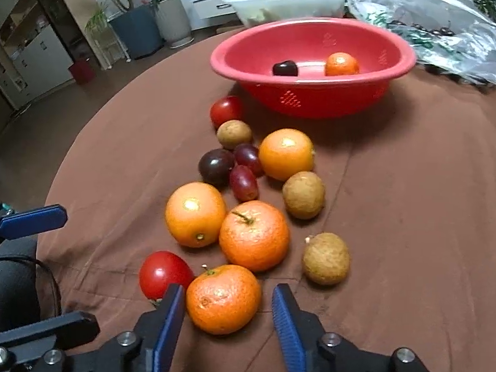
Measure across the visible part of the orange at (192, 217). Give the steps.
True size ≈ 3.8 cm
Edge pixels: (183, 245), (205, 183)
Size in the image = √((205 − 183)² + (245 − 183)²) = 66 px
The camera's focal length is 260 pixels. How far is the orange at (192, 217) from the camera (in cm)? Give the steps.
Distance = focal length × true size ÷ size in the image = 260 × 3.8 ÷ 66 = 15.0 cm
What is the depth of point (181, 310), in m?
0.109
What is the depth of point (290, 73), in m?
0.224
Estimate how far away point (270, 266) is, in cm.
13.2
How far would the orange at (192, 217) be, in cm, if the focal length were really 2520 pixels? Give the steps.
Distance = focal length × true size ÷ size in the image = 2520 × 3.8 ÷ 66 = 145.1 cm
